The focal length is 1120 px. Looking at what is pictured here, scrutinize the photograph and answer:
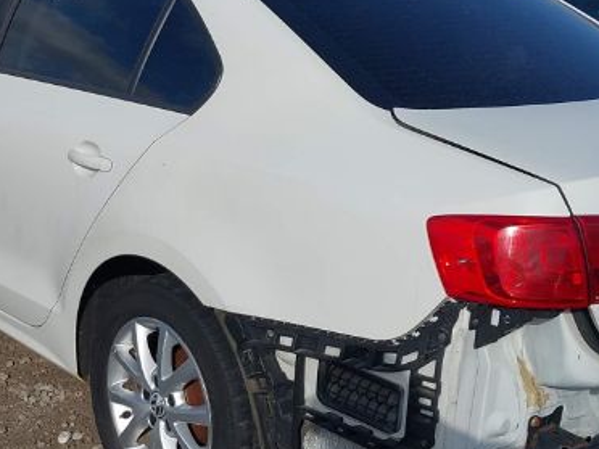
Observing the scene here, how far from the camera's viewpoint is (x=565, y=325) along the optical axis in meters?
2.56

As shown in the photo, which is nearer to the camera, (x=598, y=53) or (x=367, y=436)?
(x=367, y=436)

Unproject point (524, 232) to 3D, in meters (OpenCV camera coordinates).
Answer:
(0.48, 0.02, 2.44)

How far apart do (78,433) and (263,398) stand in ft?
3.86

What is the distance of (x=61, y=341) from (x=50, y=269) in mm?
237

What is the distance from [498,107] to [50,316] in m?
1.56

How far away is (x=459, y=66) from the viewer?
305 cm

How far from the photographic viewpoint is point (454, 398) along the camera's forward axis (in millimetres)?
2526

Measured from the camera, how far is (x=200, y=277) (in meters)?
2.87

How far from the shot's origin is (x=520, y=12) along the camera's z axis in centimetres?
354

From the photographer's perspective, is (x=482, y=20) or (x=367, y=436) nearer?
(x=367, y=436)

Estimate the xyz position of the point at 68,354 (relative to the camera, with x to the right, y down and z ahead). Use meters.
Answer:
(-0.73, 0.41, 3.51)

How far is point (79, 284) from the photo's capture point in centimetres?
336

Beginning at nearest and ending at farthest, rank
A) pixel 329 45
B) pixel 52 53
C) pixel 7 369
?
pixel 329 45 → pixel 52 53 → pixel 7 369

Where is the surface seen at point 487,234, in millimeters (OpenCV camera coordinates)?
(399, 20, 2440)

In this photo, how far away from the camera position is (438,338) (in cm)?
248

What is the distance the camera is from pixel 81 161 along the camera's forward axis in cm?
327

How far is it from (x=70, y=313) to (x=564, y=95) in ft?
5.21

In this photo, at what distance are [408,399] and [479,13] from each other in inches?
53.7

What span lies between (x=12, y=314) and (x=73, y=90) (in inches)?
32.1

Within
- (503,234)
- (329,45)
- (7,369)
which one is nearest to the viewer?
(503,234)

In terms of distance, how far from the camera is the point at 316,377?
275 centimetres

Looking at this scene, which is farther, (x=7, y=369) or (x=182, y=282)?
(x=7, y=369)
